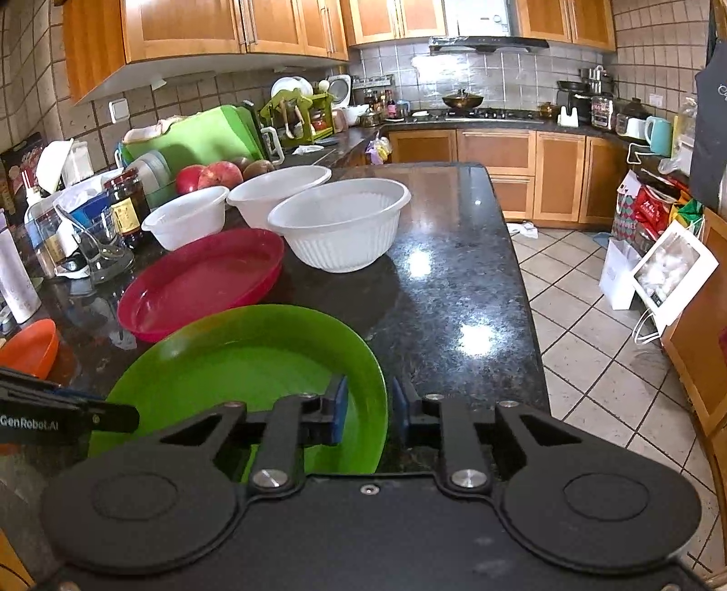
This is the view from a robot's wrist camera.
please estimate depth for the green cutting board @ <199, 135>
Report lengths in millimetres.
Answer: Looks like 624 mm.
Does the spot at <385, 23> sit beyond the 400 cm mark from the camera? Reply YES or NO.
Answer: NO.
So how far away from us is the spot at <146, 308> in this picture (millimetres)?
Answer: Close to 300 mm.
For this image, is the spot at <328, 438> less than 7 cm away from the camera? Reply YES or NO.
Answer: NO.
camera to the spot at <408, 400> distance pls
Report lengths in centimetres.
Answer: The camera is 10.0 cm from the spot at <408, 400>.
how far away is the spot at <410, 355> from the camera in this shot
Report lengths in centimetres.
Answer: It's about 21.1 cm away.
